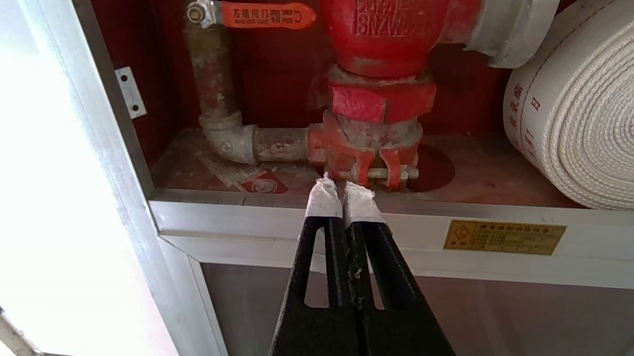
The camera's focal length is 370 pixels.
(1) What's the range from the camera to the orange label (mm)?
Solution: 313
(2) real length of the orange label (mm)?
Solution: 92
